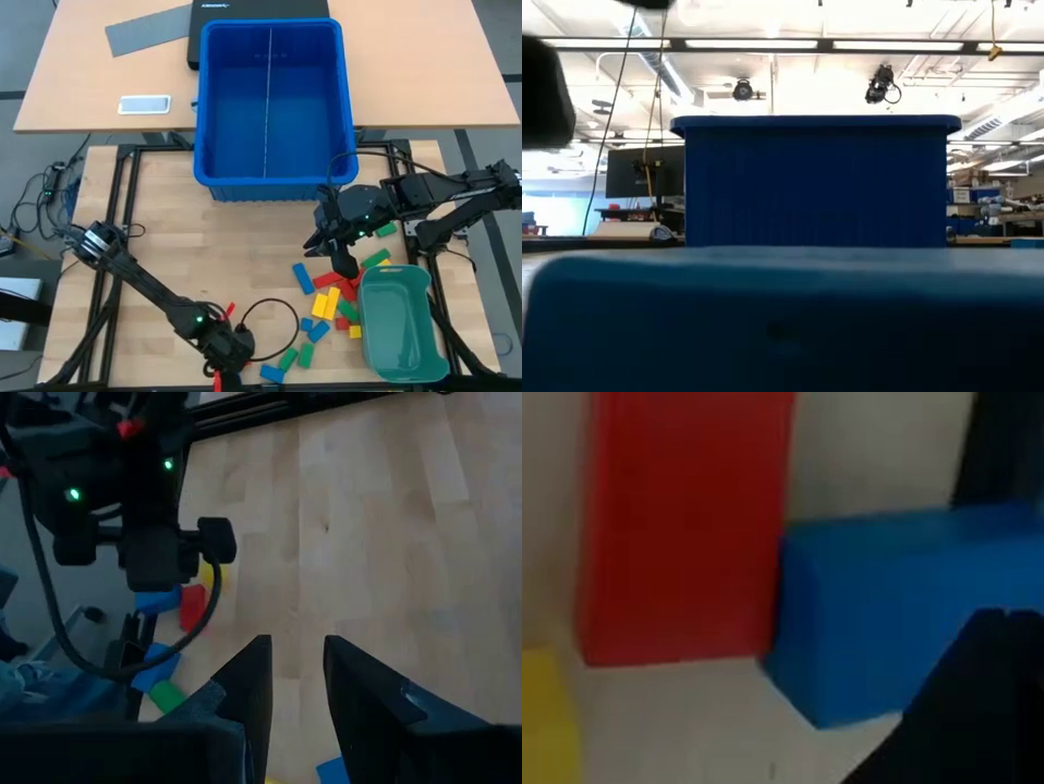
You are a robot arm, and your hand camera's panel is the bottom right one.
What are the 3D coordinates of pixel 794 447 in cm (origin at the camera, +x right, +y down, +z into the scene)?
(0.3, -2.7, 14.5)

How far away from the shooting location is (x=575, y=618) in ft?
0.46

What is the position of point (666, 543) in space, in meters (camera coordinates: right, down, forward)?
(-0.018, -0.008, 0.129)

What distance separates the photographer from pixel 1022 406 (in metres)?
0.16

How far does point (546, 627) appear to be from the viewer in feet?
0.46

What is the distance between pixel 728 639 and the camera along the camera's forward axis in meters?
0.14

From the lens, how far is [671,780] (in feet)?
0.51

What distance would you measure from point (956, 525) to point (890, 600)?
0.089 ft

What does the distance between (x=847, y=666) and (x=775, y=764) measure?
0.04 m

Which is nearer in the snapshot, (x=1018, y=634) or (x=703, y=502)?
(x=1018, y=634)

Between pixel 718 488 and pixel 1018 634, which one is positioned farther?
pixel 718 488

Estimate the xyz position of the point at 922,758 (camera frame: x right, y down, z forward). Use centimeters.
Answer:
(1.2, 1.4, 6.3)

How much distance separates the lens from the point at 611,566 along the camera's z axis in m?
0.13

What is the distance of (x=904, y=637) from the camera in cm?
13.3

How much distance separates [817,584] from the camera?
126mm

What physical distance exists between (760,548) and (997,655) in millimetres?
60

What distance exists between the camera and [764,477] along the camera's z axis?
13.1cm

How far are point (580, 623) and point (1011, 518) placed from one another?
0.277ft
